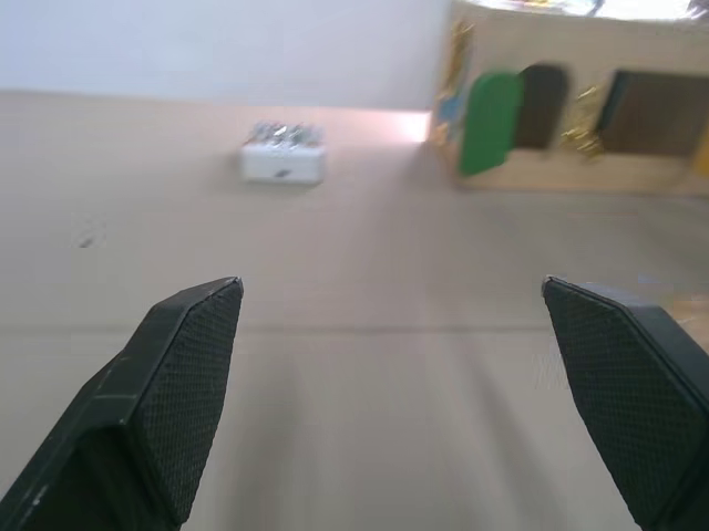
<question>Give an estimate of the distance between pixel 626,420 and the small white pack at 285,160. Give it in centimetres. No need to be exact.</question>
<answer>31 centimeters</answer>
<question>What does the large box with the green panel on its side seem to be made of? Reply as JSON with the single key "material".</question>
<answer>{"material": "cardboard"}</answer>
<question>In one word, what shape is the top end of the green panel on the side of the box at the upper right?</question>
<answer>Rounded</answer>
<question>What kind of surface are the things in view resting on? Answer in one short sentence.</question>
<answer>They are resting on a flat, pale surface with a faint line running across it.</answer>
